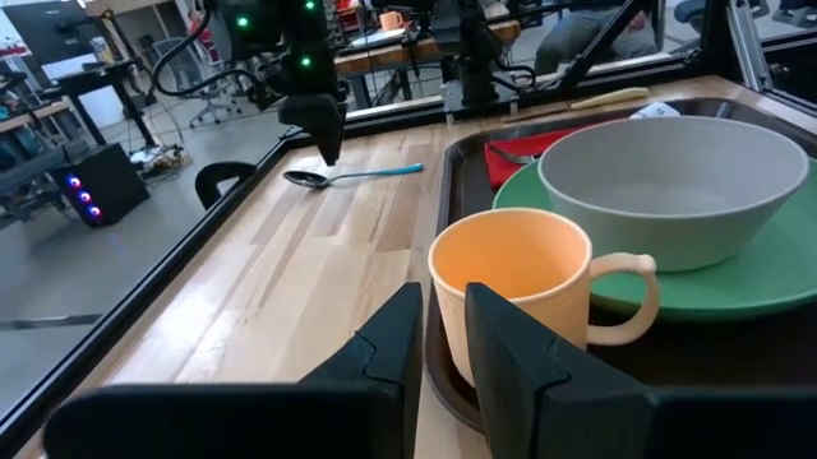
Is the bowl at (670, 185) rightward of where the gripper currently is? Answer: Yes
How far do I shift left or right to line up with the cup at (515, 249) in centimeters? Answer: Close to 5.3 centimeters to the right.
what is distance of the cup at (515, 249) to the camera
Report lengths in centimeters. Answer: About 25.5 centimeters from the camera.
